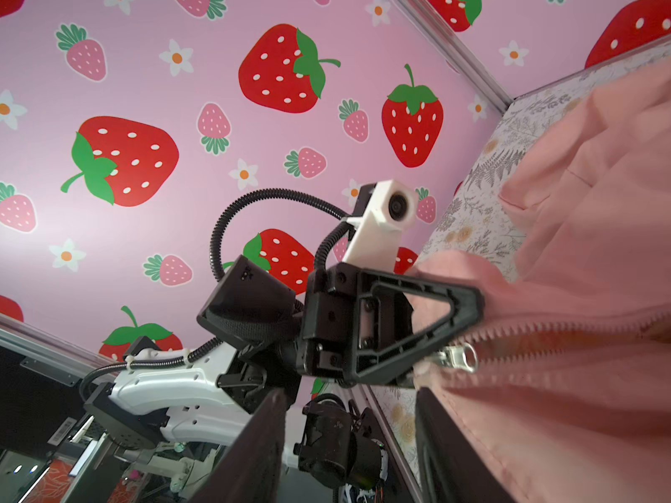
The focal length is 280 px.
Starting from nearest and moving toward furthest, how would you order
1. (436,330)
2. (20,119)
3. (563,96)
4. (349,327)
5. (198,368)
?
(436,330), (349,327), (198,368), (563,96), (20,119)

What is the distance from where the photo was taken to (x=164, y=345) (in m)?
0.665

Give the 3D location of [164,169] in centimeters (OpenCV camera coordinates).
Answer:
(-35.7, -16.2, 61.0)

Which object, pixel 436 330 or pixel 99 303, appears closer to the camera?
pixel 436 330

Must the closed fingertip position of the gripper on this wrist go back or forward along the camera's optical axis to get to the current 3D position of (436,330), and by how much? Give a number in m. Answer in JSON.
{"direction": "forward", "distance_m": 0.047}

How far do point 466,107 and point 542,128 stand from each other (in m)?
0.239

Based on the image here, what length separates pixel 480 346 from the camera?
135 millimetres

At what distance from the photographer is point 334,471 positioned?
39.7 centimetres

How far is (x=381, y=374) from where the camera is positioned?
157mm

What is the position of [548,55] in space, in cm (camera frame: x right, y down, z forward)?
(44.1, -37.9, 55.1)

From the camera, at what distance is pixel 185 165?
616 mm

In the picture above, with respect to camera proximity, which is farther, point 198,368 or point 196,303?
point 196,303

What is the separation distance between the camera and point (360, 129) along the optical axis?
67.3 centimetres

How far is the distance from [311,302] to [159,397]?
0.236 metres

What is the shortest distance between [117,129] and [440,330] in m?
0.710

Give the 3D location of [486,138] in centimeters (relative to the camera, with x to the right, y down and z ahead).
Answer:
(41.6, -28.9, 74.6)

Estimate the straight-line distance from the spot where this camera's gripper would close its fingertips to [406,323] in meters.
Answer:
0.094

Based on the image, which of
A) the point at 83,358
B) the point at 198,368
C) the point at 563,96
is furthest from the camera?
the point at 83,358

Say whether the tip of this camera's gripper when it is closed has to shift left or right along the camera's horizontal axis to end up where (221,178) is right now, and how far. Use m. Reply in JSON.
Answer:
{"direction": "left", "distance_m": 0.253}

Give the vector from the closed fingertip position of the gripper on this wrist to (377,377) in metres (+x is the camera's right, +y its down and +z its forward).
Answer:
(0.020, 0.017, 0.064)

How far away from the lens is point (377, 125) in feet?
2.229

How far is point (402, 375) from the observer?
6.40 inches

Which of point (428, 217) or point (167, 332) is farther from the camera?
point (428, 217)

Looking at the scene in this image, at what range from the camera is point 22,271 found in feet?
1.949

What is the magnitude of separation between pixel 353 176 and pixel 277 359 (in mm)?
519

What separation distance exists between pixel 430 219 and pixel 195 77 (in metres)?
0.618

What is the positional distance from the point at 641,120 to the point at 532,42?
38.4cm
